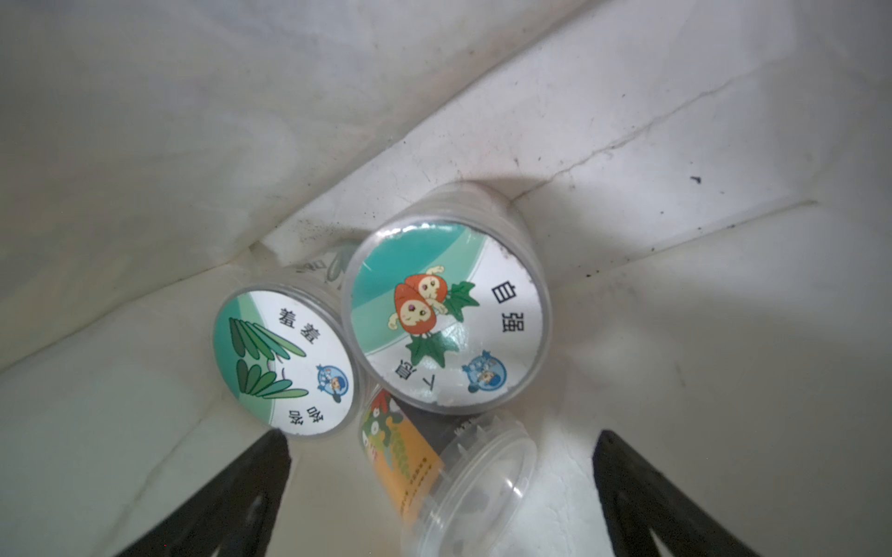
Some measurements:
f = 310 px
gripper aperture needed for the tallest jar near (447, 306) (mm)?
84

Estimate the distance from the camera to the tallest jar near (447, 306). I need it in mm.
125

